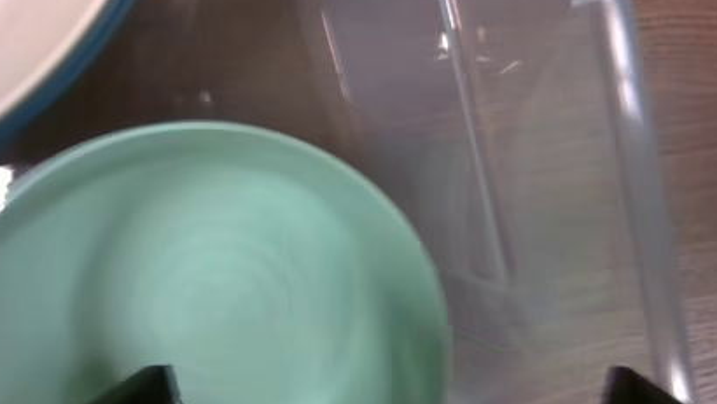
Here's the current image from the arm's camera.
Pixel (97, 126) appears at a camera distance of 19.3 cm.
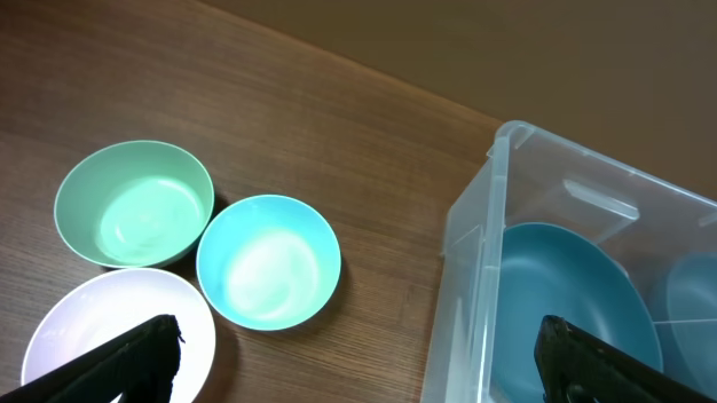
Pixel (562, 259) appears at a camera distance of 39.7 cm.
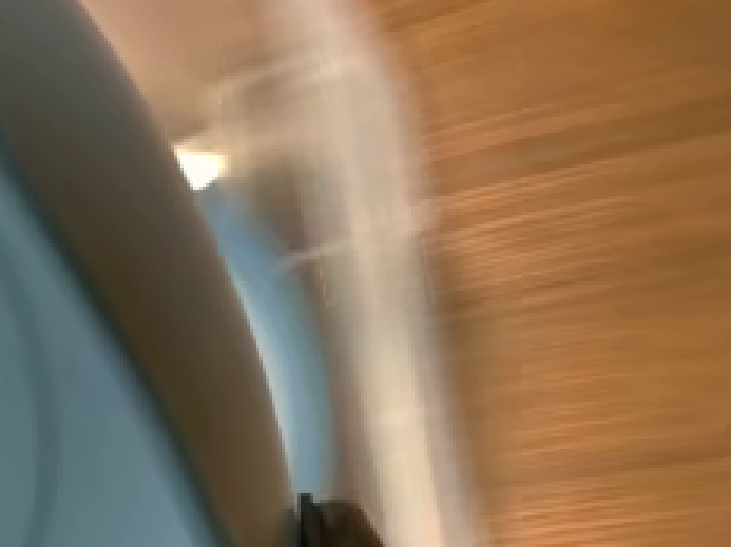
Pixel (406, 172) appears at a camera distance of 36.2 cm.
